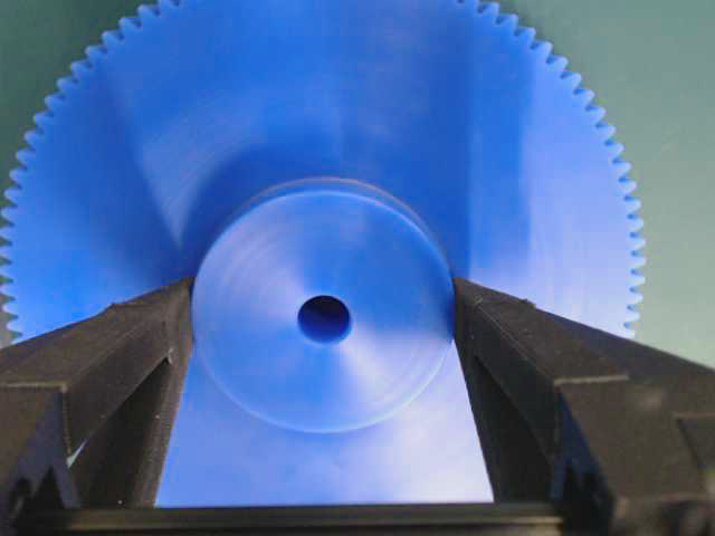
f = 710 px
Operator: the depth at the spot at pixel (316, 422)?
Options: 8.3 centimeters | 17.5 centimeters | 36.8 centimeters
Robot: 17.5 centimeters
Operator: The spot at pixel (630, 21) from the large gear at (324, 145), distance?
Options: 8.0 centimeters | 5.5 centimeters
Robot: 8.0 centimeters
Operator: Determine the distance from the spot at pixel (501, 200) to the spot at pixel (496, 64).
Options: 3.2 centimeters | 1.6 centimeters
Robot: 3.2 centimeters
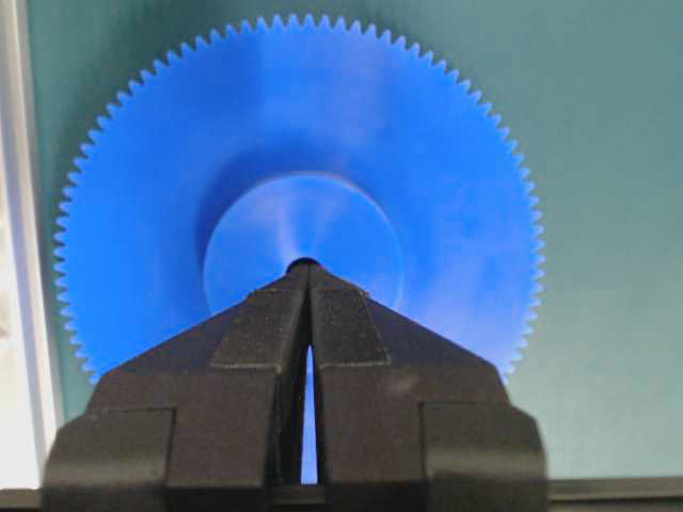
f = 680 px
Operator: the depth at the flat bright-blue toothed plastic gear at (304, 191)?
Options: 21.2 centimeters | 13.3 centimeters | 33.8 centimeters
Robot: 21.2 centimeters
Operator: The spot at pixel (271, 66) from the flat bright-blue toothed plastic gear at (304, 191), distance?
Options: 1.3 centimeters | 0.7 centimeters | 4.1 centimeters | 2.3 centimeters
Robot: 4.1 centimeters
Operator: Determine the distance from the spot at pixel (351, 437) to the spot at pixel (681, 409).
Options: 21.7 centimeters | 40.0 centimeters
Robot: 21.7 centimeters
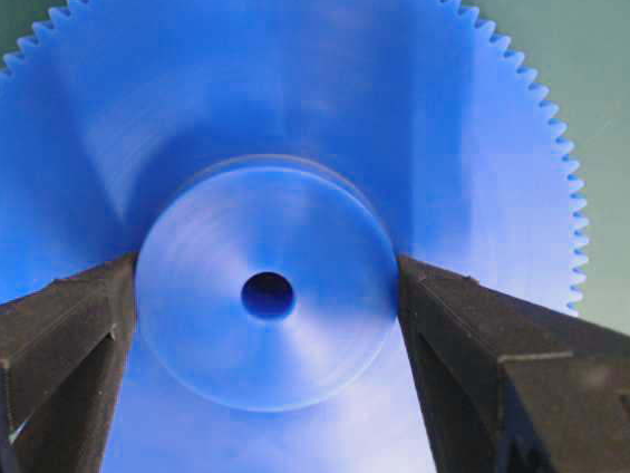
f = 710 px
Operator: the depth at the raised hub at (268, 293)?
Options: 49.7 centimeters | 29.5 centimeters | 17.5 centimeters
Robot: 17.5 centimeters
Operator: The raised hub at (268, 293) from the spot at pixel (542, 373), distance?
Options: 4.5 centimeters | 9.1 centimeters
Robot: 9.1 centimeters
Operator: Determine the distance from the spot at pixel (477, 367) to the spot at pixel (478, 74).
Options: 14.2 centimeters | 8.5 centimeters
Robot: 8.5 centimeters
